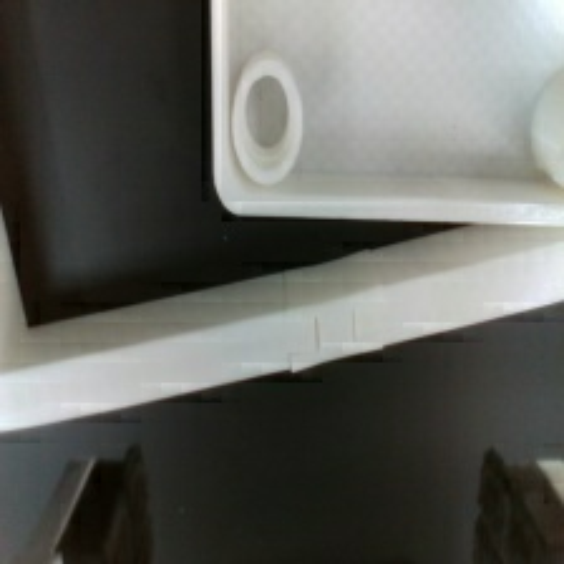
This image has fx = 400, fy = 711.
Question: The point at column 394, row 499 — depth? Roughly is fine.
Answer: ~28 cm

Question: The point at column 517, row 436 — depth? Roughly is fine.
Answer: ~27 cm

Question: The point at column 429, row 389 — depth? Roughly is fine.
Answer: ~26 cm

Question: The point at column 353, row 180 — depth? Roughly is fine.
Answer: ~22 cm

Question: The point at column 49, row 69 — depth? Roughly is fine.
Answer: ~20 cm

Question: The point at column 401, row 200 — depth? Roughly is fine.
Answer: ~20 cm

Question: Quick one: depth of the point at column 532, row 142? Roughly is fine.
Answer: ~22 cm

